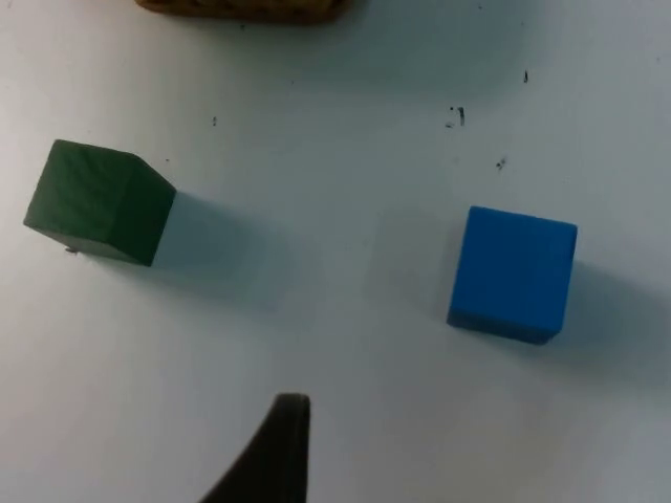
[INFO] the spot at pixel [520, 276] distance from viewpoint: 11.3 inches
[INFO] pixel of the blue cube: [513, 272]
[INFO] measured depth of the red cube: not in view
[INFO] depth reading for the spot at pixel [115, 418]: 13.8 inches
